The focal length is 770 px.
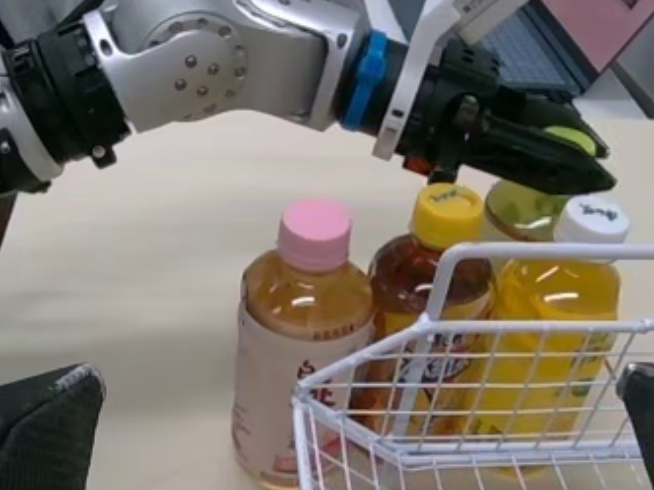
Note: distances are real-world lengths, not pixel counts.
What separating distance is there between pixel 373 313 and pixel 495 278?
6.2 centimetres

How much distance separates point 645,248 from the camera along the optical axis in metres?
0.217

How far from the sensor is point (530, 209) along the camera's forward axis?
40.4cm

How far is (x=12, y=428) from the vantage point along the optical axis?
0.236 feet

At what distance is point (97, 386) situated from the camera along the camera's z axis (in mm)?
100

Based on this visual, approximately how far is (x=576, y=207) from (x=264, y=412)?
0.173m

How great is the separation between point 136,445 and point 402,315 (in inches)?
6.58

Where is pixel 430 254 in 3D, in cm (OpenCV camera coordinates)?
(4.7, 0.5, 35.6)

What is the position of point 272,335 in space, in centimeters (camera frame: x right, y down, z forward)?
(-2.4, 4.1, 33.8)

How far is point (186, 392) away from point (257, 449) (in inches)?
2.97

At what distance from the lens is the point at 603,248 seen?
0.699ft

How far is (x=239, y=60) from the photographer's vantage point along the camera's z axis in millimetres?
375

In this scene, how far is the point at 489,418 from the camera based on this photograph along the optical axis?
39.2cm

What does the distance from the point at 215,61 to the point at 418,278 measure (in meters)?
0.139

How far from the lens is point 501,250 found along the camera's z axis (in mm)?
204

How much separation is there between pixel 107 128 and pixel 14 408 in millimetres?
310

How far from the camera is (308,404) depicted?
0.717 ft

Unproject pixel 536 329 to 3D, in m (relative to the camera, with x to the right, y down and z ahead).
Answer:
(0.062, 0.026, 0.229)
